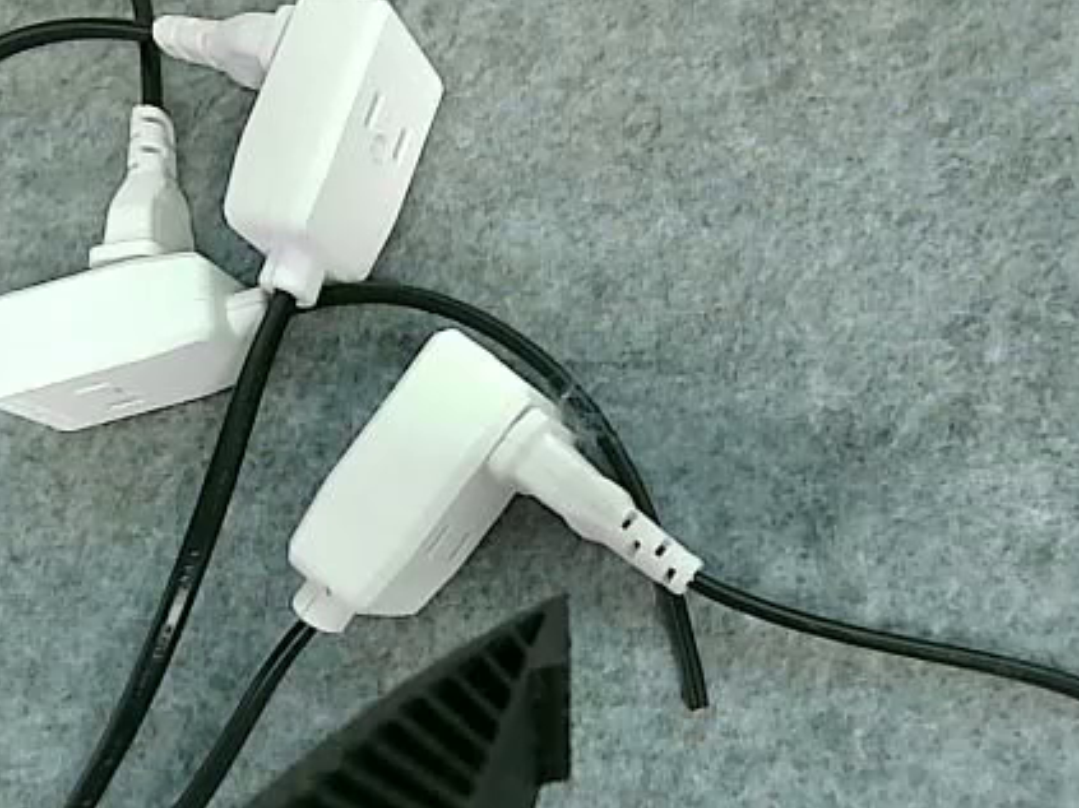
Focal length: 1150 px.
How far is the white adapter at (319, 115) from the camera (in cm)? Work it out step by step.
Physical span: about 4.9 cm
Edge pixels: (278, 10), (376, 259)
Span in the image = sqrt((376 - 278)^2 + (259 - 10)^2) = 268 px
Depth = focal length * physical span / span in the image = 1150 * 4.9 / 268 = 21.0 cm
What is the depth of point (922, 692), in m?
0.189
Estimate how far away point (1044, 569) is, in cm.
18.7
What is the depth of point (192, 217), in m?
0.245
